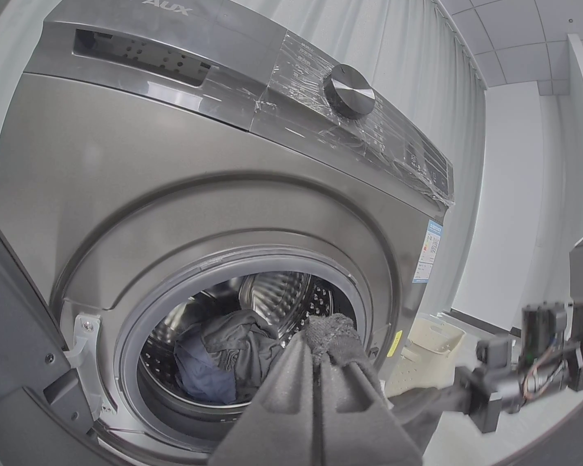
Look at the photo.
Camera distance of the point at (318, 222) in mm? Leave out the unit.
221
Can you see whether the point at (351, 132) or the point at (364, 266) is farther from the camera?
point at (364, 266)
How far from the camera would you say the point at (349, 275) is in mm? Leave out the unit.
247
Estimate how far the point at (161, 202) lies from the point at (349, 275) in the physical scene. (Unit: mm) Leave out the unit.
209
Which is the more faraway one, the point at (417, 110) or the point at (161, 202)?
point at (417, 110)
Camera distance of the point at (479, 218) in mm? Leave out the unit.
1788
